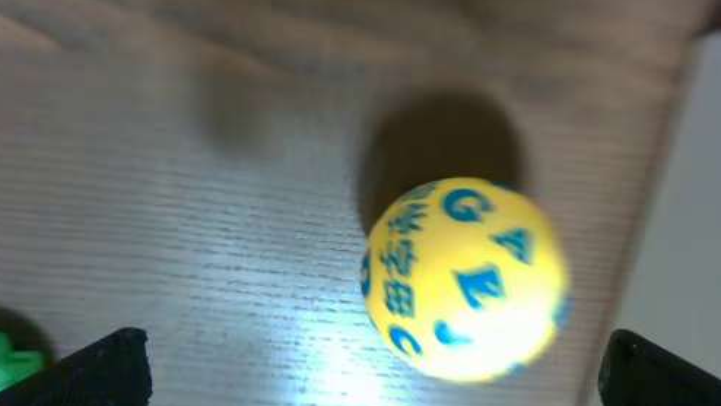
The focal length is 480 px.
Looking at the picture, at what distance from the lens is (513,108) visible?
17.9 centimetres

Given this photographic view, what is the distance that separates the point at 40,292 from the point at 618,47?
238 mm

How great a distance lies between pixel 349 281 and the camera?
0.630 ft

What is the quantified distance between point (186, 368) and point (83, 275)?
54 mm

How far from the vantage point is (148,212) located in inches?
6.94

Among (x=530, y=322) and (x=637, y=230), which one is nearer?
(x=530, y=322)

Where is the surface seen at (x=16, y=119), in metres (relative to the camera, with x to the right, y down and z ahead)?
(-0.118, -0.029, 0.163)

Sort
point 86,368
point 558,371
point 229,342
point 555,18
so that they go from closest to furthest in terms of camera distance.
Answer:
point 86,368, point 555,18, point 229,342, point 558,371

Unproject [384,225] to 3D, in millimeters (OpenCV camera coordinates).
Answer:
(8, 7, 149)

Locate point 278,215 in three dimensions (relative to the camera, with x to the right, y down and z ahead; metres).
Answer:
(-0.031, 0.005, 0.182)

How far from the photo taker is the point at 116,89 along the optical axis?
0.536 ft

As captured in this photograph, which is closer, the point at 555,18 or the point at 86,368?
the point at 86,368

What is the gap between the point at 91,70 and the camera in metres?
0.16

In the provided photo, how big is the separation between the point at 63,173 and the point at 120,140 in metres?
0.02

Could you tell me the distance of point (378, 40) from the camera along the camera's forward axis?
16.7 centimetres

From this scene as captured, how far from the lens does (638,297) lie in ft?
0.65

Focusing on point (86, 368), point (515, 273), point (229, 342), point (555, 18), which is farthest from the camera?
point (229, 342)

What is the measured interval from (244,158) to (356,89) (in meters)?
0.05

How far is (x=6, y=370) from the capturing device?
0.17m

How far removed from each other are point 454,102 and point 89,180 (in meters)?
0.14

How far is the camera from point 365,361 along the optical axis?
20.3 cm

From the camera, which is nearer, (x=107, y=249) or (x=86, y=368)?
(x=86, y=368)

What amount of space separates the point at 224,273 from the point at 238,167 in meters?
0.04
